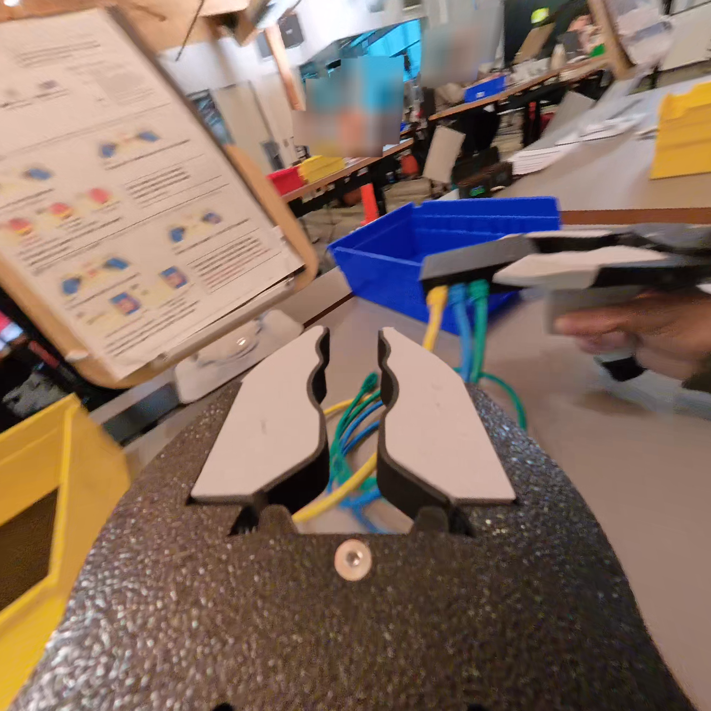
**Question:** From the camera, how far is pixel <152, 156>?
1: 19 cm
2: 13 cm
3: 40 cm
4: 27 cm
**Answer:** 3

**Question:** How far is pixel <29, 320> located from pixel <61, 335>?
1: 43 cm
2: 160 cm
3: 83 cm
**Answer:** 1

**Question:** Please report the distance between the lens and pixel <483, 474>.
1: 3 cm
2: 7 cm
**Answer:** 2

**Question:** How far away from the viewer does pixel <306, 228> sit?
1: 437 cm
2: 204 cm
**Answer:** 1

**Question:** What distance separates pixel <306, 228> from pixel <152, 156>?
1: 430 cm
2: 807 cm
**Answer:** 1

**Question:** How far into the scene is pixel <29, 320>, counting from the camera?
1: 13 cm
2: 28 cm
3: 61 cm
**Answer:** 3

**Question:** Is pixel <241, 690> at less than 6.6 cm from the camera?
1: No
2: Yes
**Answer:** 2

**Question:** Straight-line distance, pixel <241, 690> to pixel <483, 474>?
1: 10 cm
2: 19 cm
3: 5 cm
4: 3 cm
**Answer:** 3

